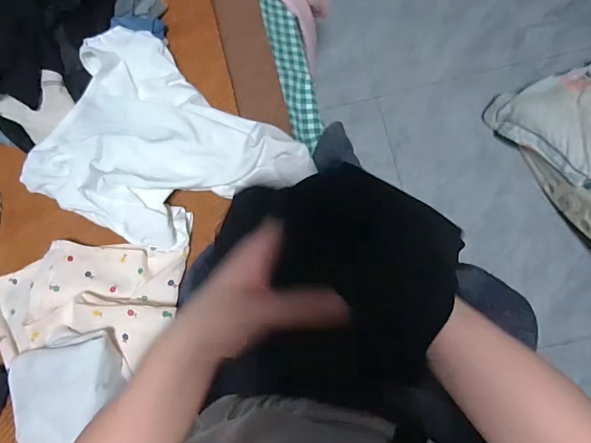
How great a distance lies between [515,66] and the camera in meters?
1.290

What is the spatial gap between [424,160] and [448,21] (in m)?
0.458

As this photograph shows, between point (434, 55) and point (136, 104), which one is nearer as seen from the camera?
point (136, 104)

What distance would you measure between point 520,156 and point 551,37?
1.297 feet

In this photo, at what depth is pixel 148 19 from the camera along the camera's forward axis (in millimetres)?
633

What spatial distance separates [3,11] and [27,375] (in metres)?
0.545

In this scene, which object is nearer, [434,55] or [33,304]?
[33,304]

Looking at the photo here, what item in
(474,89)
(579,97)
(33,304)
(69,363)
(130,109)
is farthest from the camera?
(474,89)

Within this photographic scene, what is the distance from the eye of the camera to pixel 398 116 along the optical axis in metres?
1.234

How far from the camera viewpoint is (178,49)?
653mm

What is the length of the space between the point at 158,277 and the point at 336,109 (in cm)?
83.7

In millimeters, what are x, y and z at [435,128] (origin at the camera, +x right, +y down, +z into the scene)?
(386, -270, 1227)

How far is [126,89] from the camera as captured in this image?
0.609 metres

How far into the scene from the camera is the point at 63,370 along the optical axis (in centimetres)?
48.9

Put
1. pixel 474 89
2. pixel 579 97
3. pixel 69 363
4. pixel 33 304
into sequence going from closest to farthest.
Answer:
pixel 69 363
pixel 33 304
pixel 579 97
pixel 474 89

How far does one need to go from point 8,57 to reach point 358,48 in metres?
0.985

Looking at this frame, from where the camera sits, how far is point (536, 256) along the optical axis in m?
1.199

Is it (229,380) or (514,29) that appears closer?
(229,380)

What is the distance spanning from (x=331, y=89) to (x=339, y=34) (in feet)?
0.619

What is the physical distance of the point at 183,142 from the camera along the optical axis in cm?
59.0

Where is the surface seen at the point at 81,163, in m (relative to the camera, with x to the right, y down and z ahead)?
(-0.345, -0.092, 0.586)

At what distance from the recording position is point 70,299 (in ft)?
1.812

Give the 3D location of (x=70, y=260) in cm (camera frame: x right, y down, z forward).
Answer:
(-35.3, 6.0, 57.2)
